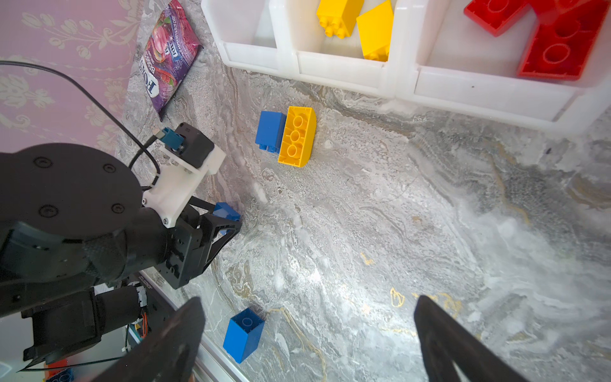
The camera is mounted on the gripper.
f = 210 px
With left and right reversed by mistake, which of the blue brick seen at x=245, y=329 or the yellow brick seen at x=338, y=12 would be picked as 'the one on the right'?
the blue brick
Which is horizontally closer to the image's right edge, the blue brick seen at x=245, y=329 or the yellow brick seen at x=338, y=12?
the yellow brick
